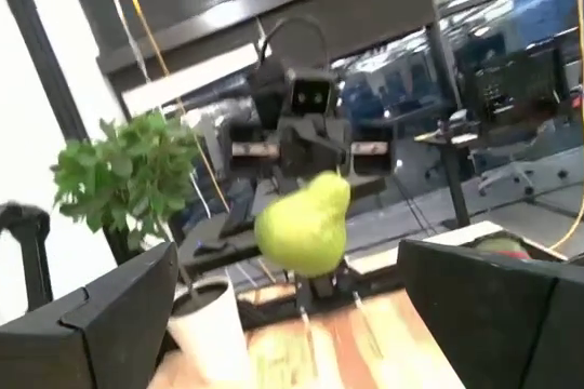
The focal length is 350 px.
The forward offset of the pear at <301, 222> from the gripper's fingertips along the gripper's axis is 6 in.
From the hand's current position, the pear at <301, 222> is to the right.
